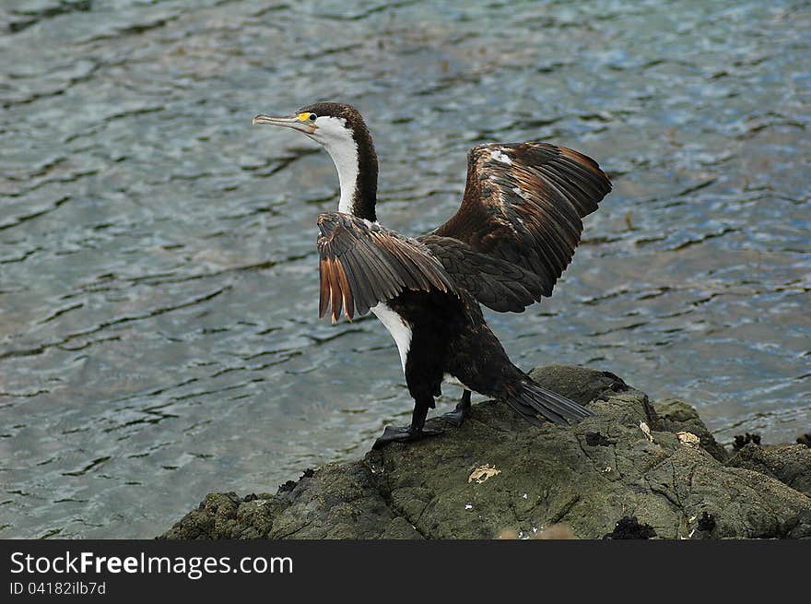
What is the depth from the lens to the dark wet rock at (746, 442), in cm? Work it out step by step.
Opposite edges: (731, 445), (761, 437)
True span across the view ≈ 20.9 cm
Span in the image = √((761 − 731)² + (445 − 437)²) = 31 px
Focal length ≈ 2420 px
Distance = focal length × true span / span in the image = 2420 × 20.9 / 31 = 1631.5 cm
